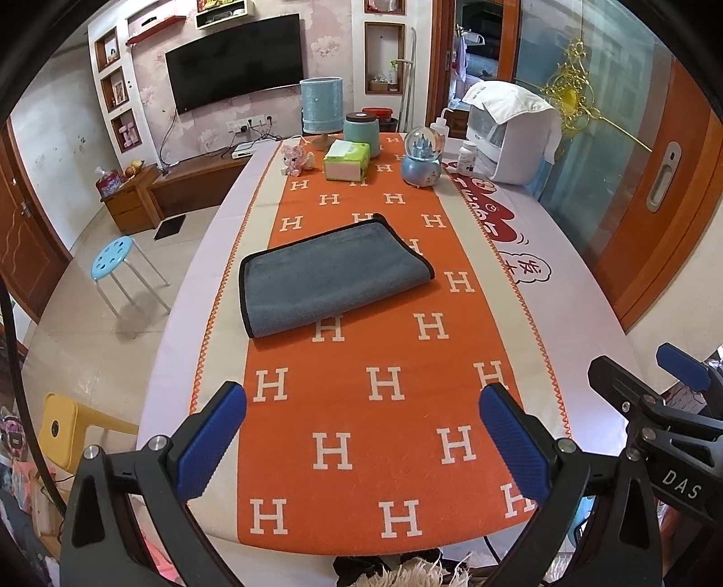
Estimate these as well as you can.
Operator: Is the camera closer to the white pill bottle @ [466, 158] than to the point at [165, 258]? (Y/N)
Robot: Y
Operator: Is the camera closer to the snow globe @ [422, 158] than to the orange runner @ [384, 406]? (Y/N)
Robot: N
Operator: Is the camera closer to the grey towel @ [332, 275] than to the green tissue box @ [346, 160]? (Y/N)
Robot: Y
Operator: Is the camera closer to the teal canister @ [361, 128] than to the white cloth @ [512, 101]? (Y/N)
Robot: N
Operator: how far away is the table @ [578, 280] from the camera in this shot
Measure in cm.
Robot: around 45.8 cm
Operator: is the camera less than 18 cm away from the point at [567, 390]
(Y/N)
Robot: N
